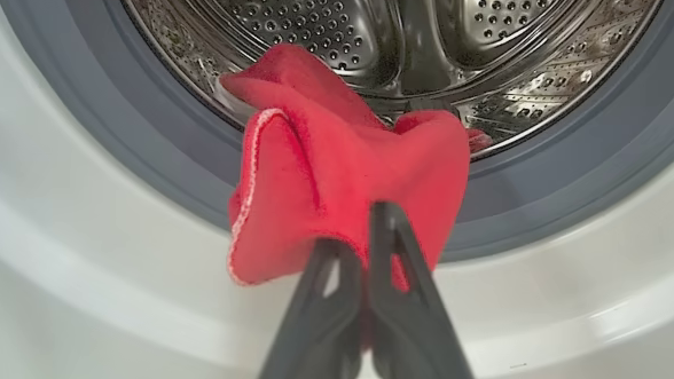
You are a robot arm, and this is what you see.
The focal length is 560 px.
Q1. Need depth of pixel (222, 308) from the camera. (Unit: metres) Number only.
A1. 0.31

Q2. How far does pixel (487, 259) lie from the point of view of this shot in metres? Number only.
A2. 0.29

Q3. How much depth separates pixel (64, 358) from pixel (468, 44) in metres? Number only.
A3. 0.24

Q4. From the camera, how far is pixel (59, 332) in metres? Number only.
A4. 0.30

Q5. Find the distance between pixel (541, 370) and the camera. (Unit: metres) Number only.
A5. 0.32

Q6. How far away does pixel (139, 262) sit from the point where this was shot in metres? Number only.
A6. 0.29

